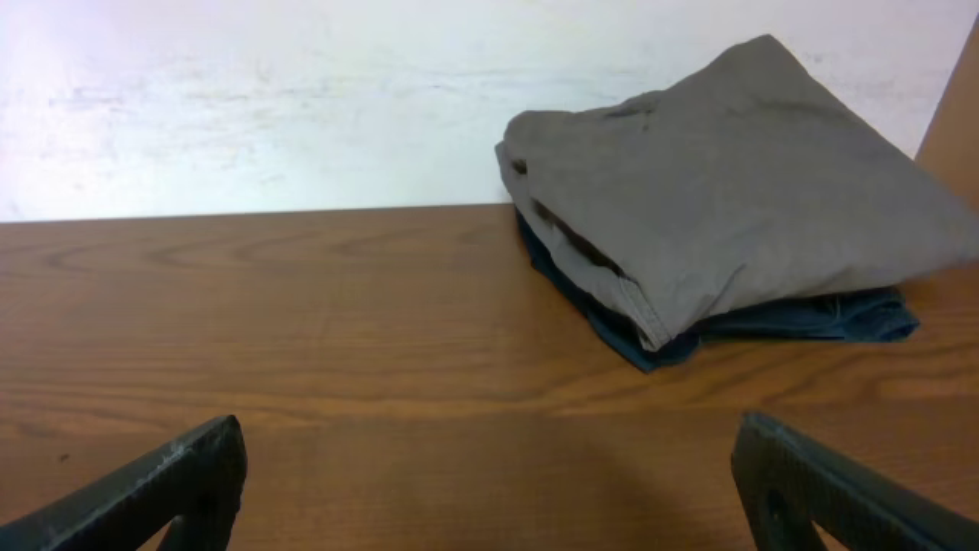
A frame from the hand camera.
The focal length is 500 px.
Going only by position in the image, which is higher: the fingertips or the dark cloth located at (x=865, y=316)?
The dark cloth located at (x=865, y=316) is higher in the image.

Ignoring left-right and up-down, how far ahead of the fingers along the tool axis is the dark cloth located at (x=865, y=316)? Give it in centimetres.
The dark cloth located at (x=865, y=316) is 25.7 centimetres ahead.

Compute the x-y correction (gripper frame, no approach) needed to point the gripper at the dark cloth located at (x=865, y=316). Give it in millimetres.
The in-plane displacement from the gripper axis to the dark cloth located at (x=865, y=316) amounts to 287 millimetres to the right and 114 millimetres down.

